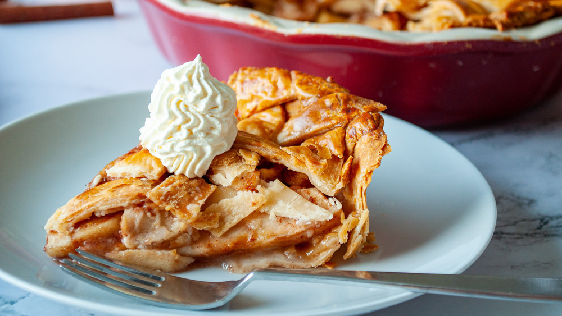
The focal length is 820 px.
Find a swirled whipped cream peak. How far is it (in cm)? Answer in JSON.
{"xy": [189, 119], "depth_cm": 29.7}
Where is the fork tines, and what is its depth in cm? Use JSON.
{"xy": [112, 275], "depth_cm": 27.8}
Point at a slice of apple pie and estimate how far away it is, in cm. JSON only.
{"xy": [241, 185], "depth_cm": 30.4}
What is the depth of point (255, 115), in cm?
34.7
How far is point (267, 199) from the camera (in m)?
0.300
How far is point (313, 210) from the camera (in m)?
0.297
